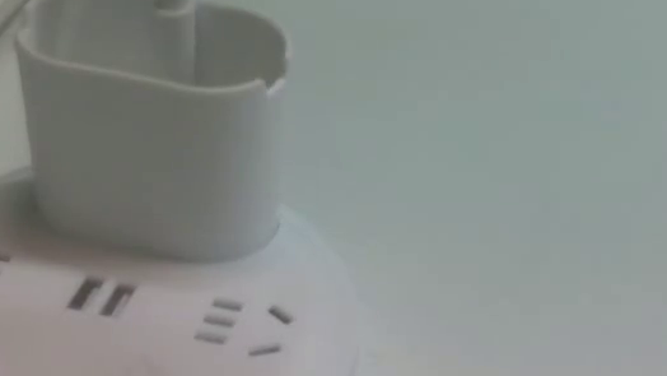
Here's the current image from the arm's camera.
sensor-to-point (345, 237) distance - 36.9 cm
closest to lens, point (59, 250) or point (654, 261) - Point (59, 250)
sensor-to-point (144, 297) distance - 30.5 cm
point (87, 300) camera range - 30.3 cm
